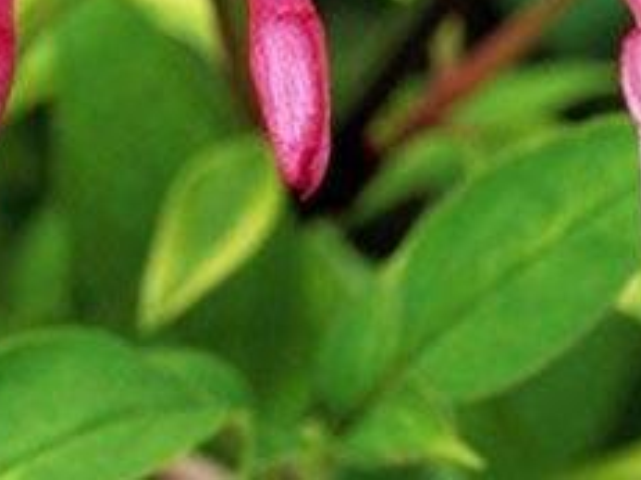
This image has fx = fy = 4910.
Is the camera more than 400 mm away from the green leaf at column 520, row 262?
no

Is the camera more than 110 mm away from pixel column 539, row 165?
yes

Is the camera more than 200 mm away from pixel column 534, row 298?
yes

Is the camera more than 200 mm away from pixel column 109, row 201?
yes

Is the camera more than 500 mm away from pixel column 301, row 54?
no

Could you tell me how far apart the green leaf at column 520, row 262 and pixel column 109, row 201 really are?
Around 1.7 in, point to point.

